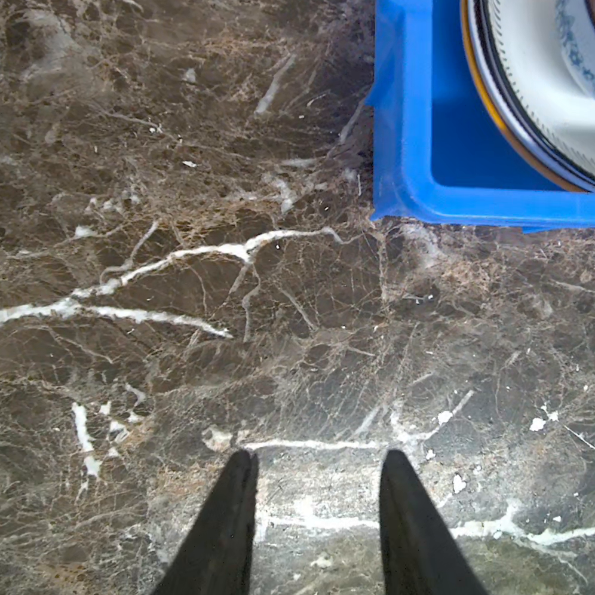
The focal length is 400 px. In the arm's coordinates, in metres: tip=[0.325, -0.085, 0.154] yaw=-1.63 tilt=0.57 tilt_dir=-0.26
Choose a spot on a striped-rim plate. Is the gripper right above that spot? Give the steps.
Striped-rim plate: at (524, 45)
Going straight down, the gripper lands at: (281, 363)
Gap right in the image ≈ 0.137 m
Gap up in the image ≈ 0.170 m
Image right, in the arm's axes = (cos(yaw), sin(yaw)) = (cos(-1.63), sin(-1.63)) = (-0.059, -0.998)
Image up, in the arm's axes = (-sin(yaw), cos(yaw)) = (0.998, -0.059)
Move = gap right × image right + gap up × image up = 0.137 × (-0.059, -0.998) + 0.170 × (0.998, -0.059) = (0.162, -0.147) m
Goal = tip + move = (0.325, -0.085) + (0.162, -0.147) = (0.487, -0.232) m
Distance to move = √(0.162² + (-0.147)²) = 0.219 m
Lined up (within 0.02 m)? 0.219 ≥ 0.02, so no
